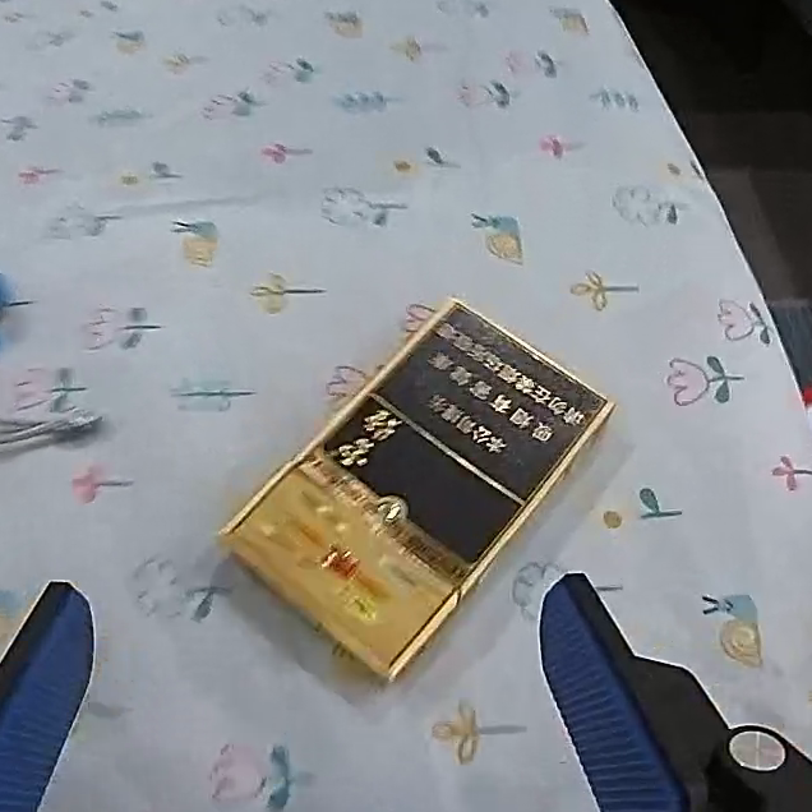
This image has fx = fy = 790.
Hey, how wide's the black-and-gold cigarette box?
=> 5.3 cm
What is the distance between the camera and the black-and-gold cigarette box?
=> 18.6 cm
